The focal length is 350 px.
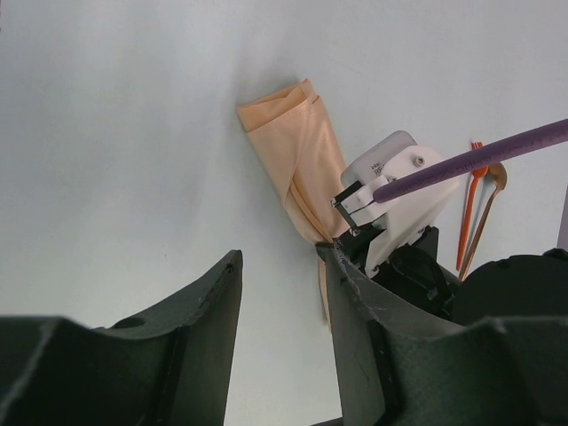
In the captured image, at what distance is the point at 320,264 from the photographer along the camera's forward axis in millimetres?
339

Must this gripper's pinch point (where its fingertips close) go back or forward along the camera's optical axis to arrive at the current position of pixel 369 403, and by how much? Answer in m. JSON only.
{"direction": "back", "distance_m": 0.075}

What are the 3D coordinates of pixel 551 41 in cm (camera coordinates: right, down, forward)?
(43.9, -28.5, 56.1)

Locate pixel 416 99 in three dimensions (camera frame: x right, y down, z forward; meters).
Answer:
(0.151, -0.132, 0.396)

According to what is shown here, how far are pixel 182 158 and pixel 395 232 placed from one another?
0.159 meters

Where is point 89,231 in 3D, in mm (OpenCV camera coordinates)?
(-131, 12, 225)

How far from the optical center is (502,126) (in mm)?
506

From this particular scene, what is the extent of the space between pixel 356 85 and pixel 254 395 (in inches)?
12.34

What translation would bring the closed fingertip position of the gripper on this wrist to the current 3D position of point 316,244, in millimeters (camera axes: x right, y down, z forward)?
(30, 12, 176)

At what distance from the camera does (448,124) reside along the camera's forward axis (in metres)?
0.434

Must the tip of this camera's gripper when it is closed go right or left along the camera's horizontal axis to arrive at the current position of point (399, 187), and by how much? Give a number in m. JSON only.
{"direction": "right", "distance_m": 0.060}

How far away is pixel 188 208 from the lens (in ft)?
0.854

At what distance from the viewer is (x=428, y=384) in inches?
2.02

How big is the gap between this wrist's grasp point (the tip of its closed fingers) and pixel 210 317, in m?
0.064

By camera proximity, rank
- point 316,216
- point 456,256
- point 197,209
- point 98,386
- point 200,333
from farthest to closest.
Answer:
point 456,256 → point 316,216 → point 197,209 → point 200,333 → point 98,386

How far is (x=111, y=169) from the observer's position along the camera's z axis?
228mm

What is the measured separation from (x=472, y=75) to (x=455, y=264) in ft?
0.840

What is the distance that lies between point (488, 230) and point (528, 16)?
0.329 meters

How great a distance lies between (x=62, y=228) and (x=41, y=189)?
0.027m

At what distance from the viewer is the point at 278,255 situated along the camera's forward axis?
312 millimetres

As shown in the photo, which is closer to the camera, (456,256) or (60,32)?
(60,32)

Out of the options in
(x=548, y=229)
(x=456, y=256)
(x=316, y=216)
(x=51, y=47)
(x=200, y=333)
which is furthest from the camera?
(x=548, y=229)

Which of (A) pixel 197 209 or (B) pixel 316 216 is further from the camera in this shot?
(B) pixel 316 216

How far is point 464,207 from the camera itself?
47.5 centimetres

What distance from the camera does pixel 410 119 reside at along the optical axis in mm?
393

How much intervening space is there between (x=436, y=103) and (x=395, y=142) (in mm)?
282
